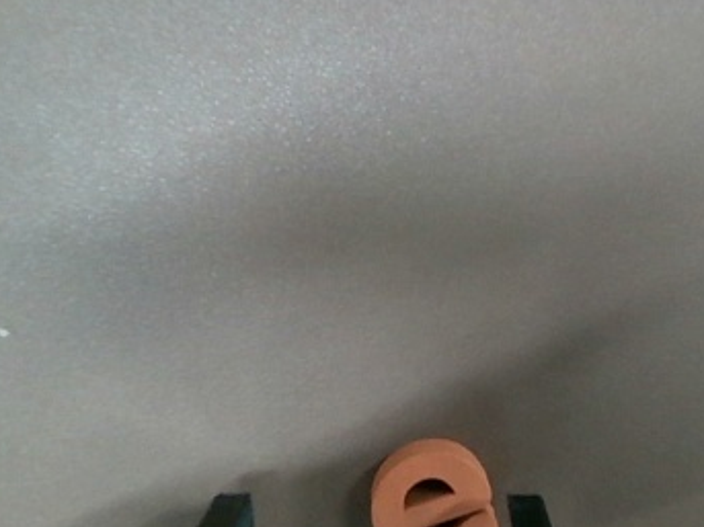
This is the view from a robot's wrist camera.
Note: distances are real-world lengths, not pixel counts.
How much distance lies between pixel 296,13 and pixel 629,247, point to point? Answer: 8.4 centimeters
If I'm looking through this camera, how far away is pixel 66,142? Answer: 16.2 centimeters
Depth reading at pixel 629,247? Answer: 16.4 centimeters
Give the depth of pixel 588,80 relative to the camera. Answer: 16.1 centimeters
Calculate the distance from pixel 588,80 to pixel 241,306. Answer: 8.5 centimeters
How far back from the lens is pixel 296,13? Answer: 15.9 centimeters
